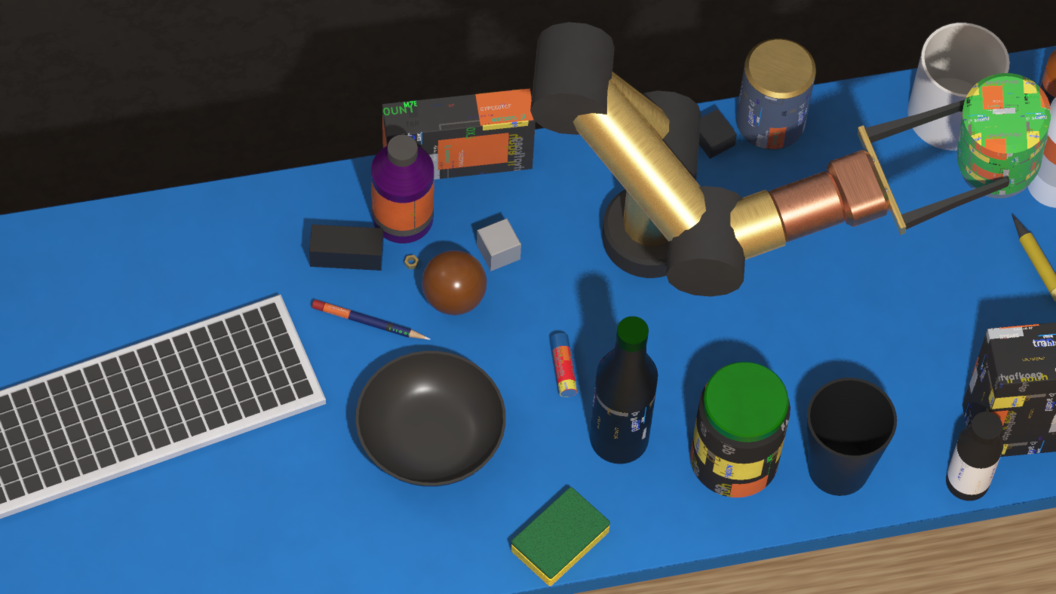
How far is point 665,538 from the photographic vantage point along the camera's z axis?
320.1 centimetres

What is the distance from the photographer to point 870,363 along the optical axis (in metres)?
3.301

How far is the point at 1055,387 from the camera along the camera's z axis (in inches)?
123.10

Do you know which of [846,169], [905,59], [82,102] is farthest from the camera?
[905,59]

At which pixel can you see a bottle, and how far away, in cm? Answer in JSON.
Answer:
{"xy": [403, 191], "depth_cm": 326.4}

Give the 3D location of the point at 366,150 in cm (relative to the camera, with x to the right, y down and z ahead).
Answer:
(-20.2, -18.4, 403.4)

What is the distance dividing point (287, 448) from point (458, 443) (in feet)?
0.564

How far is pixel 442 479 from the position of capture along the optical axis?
3.205 metres

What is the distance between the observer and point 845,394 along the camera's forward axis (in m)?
3.183

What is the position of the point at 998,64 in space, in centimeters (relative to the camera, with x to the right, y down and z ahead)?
(49.5, -24.5, 339.0)

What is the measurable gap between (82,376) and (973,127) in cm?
92.3

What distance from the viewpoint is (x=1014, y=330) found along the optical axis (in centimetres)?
313.4

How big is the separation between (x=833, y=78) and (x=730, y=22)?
22.8 centimetres

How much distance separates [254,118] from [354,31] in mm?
202

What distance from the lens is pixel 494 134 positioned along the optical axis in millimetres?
3326

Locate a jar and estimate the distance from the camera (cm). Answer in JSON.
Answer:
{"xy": [1003, 133], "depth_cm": 306.9}

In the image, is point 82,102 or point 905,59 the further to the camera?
point 905,59

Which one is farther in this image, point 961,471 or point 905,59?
point 905,59

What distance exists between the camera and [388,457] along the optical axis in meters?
3.221
